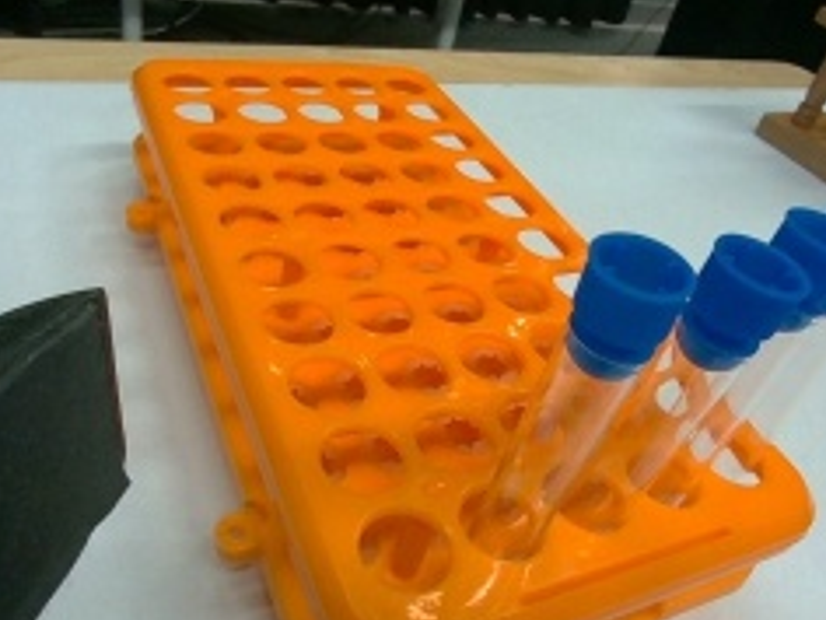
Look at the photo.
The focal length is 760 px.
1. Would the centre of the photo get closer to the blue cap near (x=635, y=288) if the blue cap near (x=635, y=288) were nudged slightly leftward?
yes
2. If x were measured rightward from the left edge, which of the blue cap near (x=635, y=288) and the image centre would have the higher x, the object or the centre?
the object
